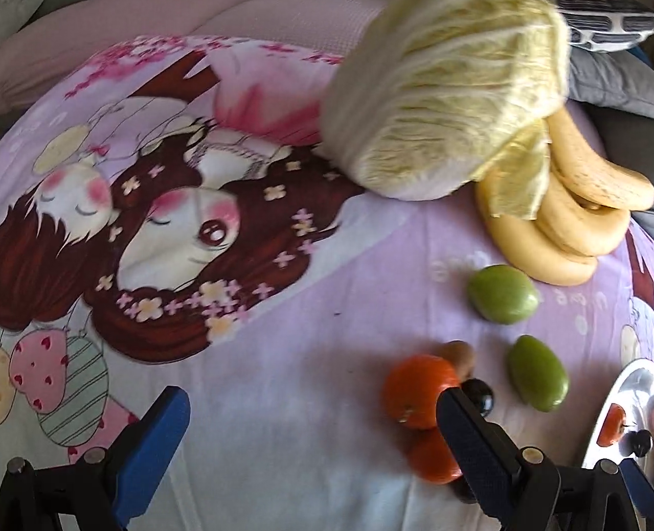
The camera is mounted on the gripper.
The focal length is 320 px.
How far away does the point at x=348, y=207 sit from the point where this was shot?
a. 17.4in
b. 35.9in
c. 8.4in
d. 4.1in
c

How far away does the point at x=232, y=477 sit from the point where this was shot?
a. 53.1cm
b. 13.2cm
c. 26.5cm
b

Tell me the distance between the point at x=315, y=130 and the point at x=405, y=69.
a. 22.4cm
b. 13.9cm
b

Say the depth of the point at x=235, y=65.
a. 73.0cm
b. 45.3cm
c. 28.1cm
c

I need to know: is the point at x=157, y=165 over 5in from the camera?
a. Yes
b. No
a

